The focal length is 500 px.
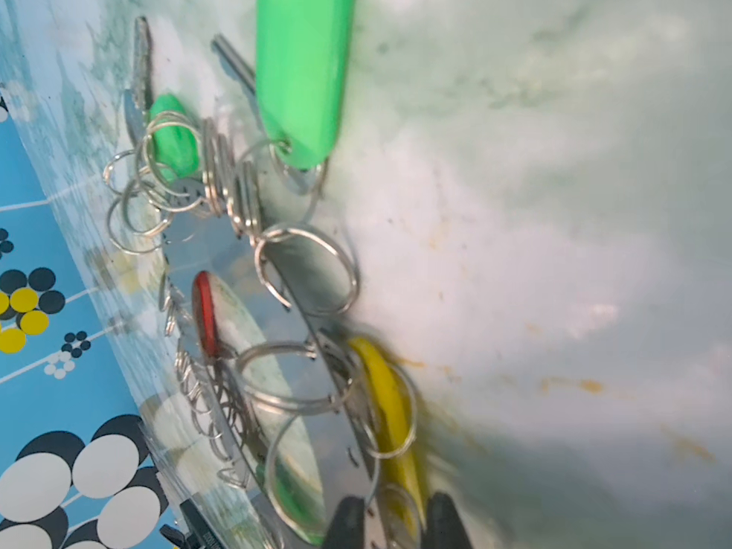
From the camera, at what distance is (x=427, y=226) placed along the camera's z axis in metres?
0.077

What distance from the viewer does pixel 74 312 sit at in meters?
0.674

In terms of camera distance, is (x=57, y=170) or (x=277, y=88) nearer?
(x=277, y=88)

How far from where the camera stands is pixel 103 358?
0.699 meters

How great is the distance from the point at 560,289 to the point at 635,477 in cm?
2.5

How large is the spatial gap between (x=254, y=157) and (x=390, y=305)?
0.049 m

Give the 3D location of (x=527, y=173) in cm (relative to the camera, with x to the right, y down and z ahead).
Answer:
(2.0, -1.2, 5.9)

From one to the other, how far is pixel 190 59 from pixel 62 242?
63.5cm

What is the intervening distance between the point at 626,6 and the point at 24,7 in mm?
327

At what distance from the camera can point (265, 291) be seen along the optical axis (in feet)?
0.393

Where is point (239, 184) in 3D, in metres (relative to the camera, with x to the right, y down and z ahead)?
(-0.029, -0.020, 0.120)

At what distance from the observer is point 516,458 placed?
83 mm

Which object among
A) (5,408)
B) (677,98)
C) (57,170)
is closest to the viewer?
(677,98)

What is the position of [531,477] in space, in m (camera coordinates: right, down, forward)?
(0.027, 0.030, 0.082)

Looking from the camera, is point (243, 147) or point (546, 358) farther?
point (243, 147)

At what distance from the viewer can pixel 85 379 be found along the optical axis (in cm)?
68.9

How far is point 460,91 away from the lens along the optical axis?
0.062 meters

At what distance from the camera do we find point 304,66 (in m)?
0.081

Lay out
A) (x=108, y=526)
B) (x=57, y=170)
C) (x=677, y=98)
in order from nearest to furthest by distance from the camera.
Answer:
(x=677, y=98) → (x=57, y=170) → (x=108, y=526)

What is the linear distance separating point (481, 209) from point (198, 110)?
0.094 metres

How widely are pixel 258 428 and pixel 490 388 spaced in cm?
14.2

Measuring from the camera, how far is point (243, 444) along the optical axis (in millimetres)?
205

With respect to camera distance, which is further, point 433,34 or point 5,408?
point 5,408
